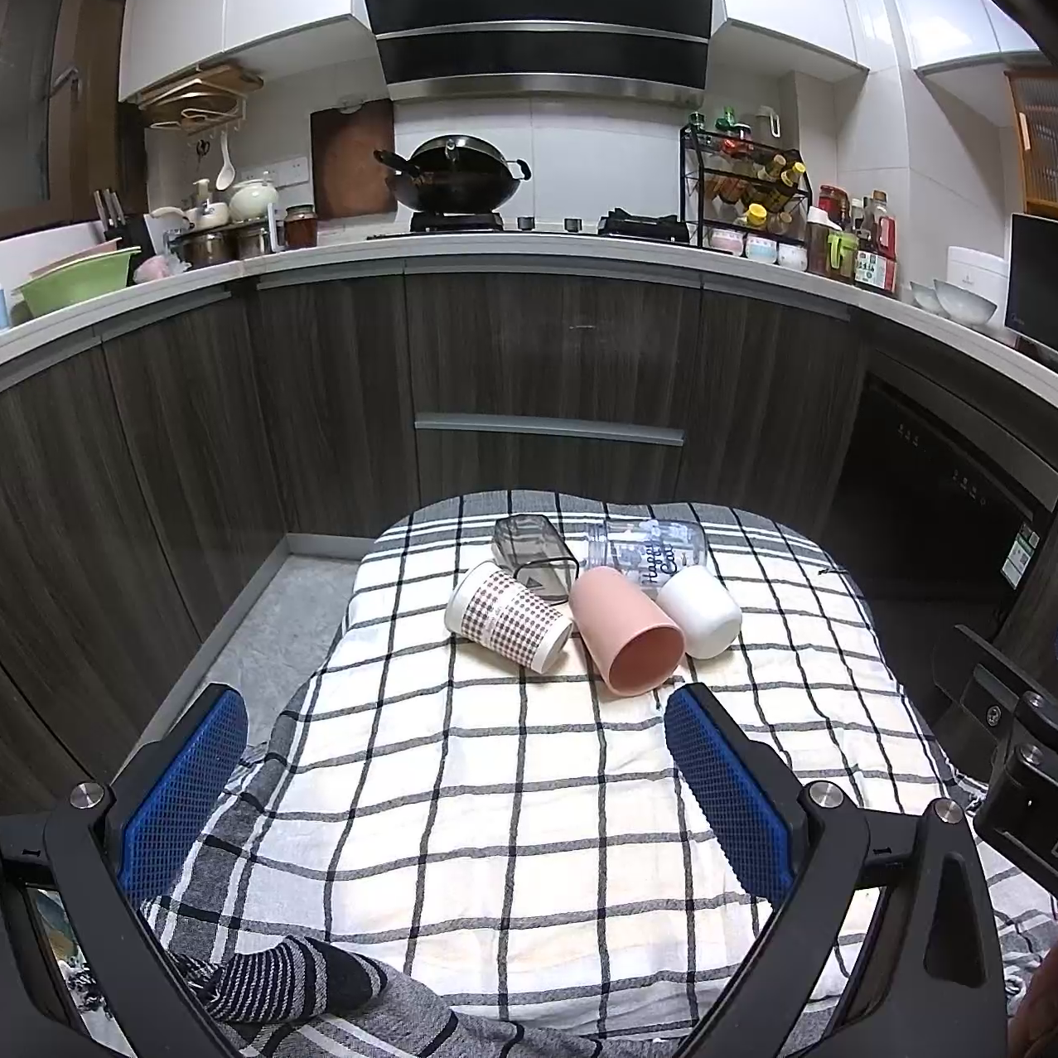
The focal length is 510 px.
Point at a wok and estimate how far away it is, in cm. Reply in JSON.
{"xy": [454, 173], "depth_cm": 90.8}
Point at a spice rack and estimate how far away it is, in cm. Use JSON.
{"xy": [712, 154], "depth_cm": 90.6}
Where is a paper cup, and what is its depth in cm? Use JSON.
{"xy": [491, 607], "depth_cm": 41.3}
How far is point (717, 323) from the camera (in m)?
0.850
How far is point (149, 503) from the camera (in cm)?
80.1
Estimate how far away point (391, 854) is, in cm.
28.6
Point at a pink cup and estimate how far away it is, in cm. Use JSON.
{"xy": [629, 633], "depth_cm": 36.6}
